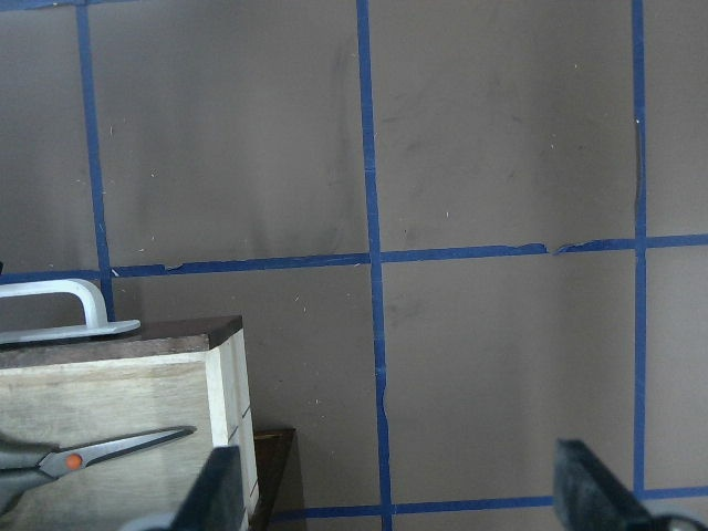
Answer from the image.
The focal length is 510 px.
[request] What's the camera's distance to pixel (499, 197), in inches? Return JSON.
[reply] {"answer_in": 18.0}
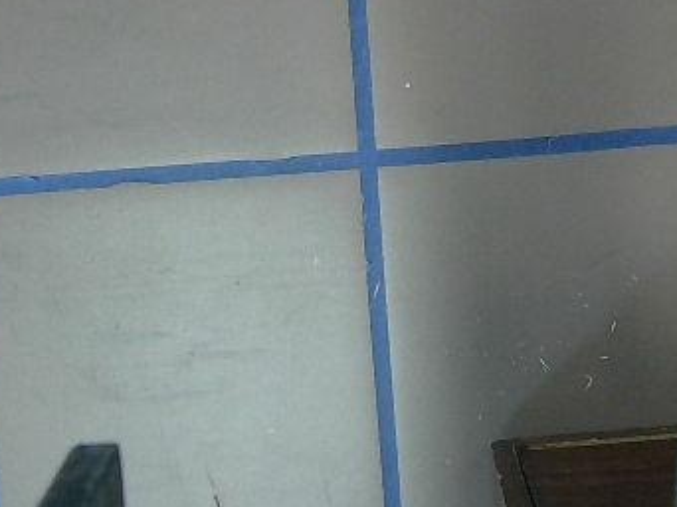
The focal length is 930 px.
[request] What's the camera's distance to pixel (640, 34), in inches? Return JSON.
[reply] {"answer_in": 19.2}
